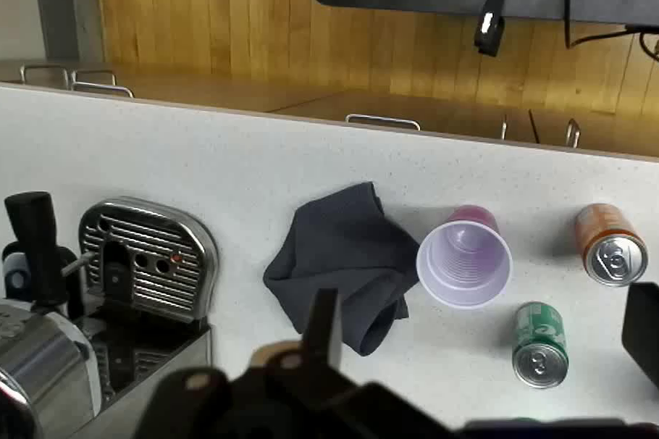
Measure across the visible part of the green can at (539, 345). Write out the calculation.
Real span ≈ 5.0 cm
Edge pixels: (515, 345), (565, 345)
Apparent span = 565 − 515 = 50 px
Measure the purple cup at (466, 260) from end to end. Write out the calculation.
Real span ≈ 9.4 cm
Edge pixels: (437, 227), (497, 296)
Apparent span = √((497 − 437)² + (296 − 227)²) = 91 px
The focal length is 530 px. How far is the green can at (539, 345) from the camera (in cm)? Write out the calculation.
Distance = focal length × real span ÷ apparent span = 530 × 5.0 ÷ 50 = 53.0 cm
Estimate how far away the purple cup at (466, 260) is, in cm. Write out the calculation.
Distance = focal length × real span ÷ apparent span = 530 × 9.4 ÷ 91 = 54.7 cm
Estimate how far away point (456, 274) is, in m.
0.564
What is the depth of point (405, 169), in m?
0.622
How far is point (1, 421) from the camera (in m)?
0.443
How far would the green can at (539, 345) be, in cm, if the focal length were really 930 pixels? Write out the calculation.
Distance = focal length × real span ÷ apparent span = 930 × 5.0 ÷ 50 = 93.0 cm
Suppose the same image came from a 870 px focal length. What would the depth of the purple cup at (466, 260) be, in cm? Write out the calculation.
Distance = focal length × real span ÷ apparent span = 870 × 9.4 ÷ 91 = 89.9 cm
